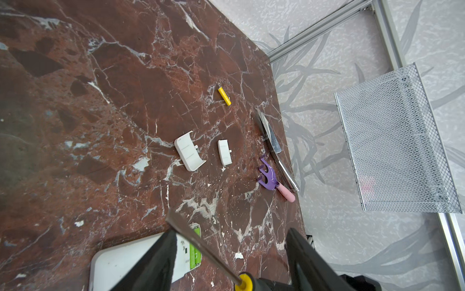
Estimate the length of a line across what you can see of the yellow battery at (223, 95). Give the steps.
Actual size ≈ 4.3 cm
Edges: (219, 88), (229, 105)
Size in pixels = √((229 - 219)² + (105 - 88)²) = 20 px
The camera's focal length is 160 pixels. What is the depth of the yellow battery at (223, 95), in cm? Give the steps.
Distance = focal length × actual size / size in pixels = 160 × 4.3 / 20 = 34.4 cm
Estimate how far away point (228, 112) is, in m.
0.383
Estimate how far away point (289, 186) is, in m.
0.546
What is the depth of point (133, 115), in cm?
21.4
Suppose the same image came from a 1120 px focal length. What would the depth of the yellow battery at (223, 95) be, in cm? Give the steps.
Distance = focal length × actual size / size in pixels = 1120 × 4.3 / 20 = 240.8 cm
